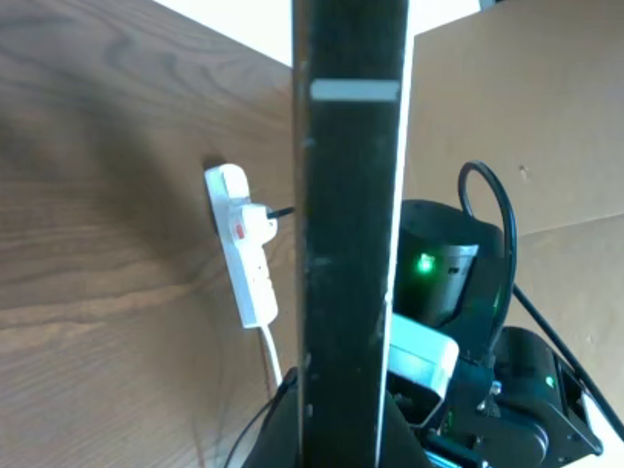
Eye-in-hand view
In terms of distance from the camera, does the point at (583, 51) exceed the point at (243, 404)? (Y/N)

Y.

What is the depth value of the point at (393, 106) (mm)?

49

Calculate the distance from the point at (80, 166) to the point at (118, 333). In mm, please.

153

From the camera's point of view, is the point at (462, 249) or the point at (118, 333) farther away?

point at (118, 333)

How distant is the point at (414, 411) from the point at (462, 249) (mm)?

87

